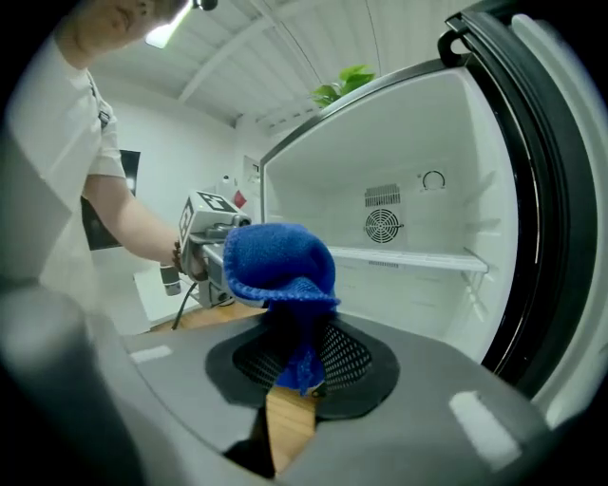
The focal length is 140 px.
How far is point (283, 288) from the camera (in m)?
0.088
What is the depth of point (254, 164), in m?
2.053
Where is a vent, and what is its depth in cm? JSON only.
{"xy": [387, 195], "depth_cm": 31.0}
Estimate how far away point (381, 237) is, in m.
0.320
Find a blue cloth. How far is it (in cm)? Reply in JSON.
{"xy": [281, 266], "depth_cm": 8.8}
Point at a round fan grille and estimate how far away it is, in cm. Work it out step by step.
Location: (383, 225)
Edge pixels: (370, 214), (394, 238)
Apparent span = √((394 - 370)² + (238 - 214)²) = 34 px
Physical span ≈ 7.9 cm
Distance = focal length · physical span / apparent span = 140 · 7.9 / 34 = 32.5 cm
